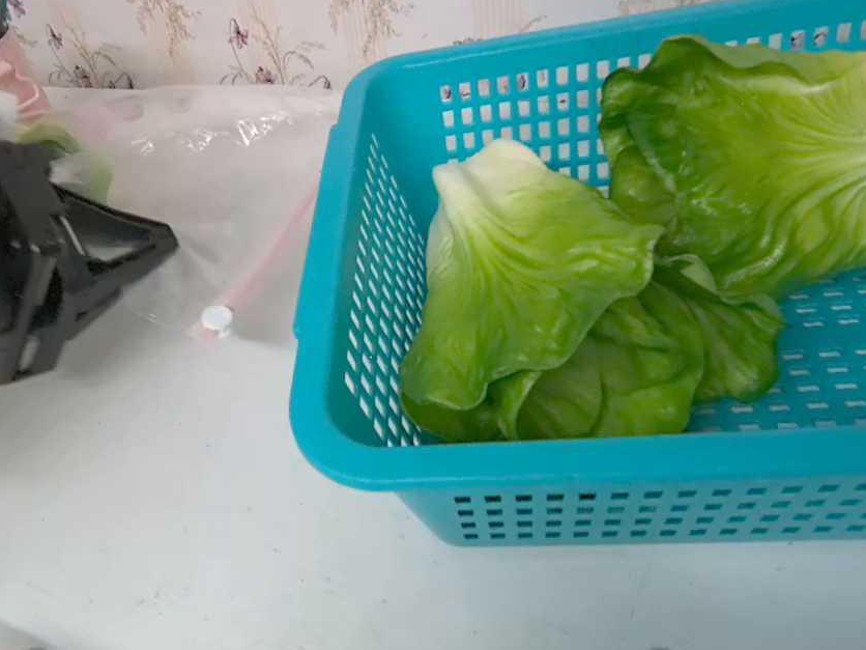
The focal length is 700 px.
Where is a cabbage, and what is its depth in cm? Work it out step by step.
Pixel: (797, 161)
Endpoints: (809, 283), (820, 53)
Apparent size = sqrt((820 - 809)^2 + (283 - 53)^2) = 230 px
Real size ≈ 9.9 cm
Depth = focal length * real size / apparent size = 700 * 9.9 / 230 = 30.1 cm
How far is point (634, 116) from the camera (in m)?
0.350
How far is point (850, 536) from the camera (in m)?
0.265
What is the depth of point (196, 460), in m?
0.364
